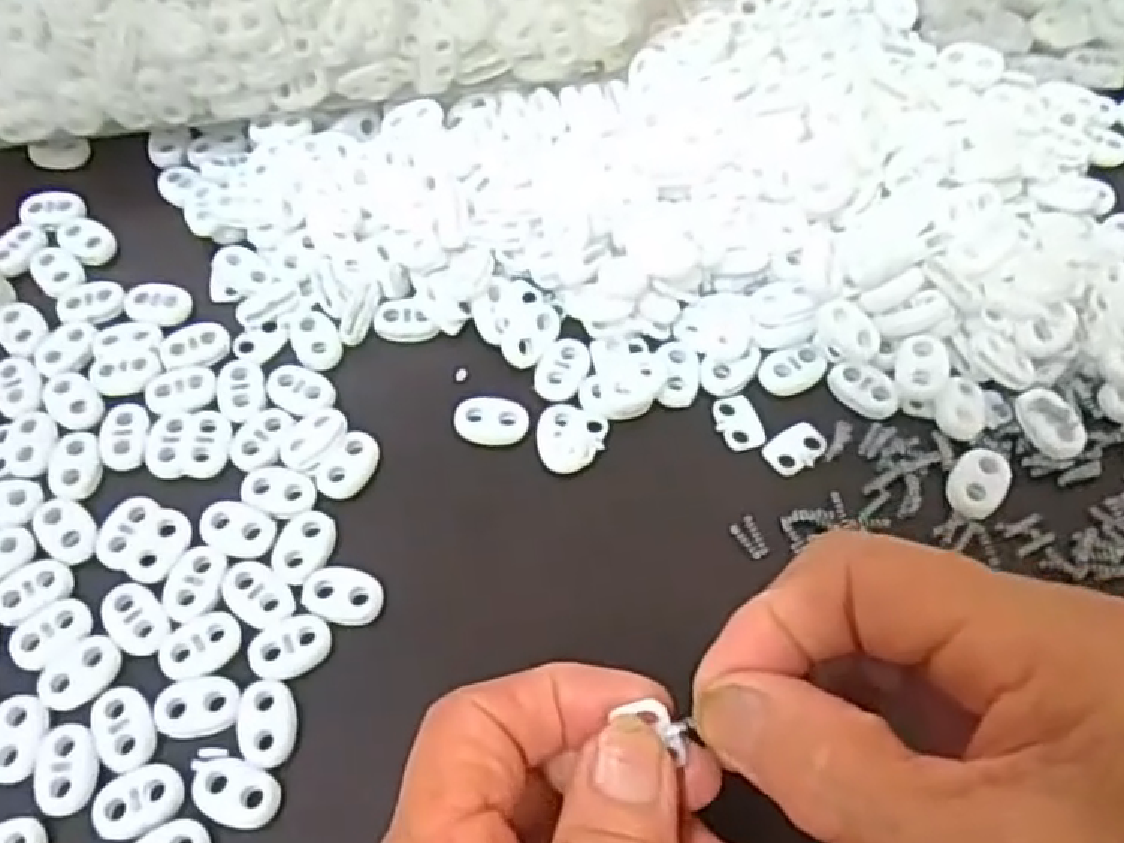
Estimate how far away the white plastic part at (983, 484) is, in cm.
29.1
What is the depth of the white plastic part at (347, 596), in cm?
28.2
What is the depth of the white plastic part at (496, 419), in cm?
30.8
